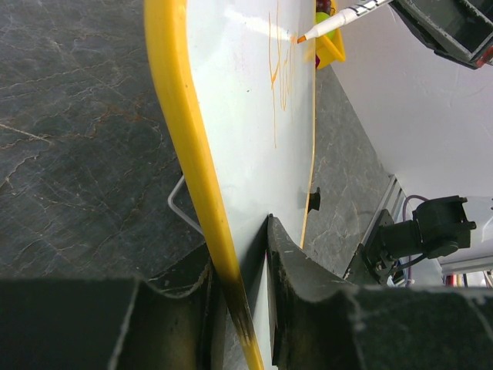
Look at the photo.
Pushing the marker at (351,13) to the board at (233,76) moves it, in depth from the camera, closer
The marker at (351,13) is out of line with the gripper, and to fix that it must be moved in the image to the left.
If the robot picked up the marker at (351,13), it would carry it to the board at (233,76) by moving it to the left in the frame.
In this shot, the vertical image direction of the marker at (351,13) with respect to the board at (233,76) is up.
